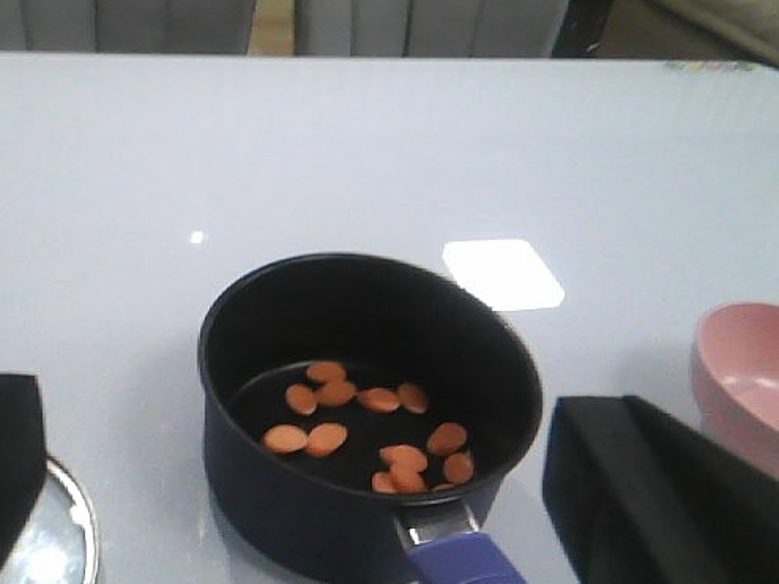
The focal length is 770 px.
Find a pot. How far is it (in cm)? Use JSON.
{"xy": [382, 316], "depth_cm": 45.8}
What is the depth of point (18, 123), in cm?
69.3
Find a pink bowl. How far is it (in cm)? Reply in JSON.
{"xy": [749, 343], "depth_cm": 50.2}
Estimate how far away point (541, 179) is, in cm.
72.6
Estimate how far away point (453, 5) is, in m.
1.357
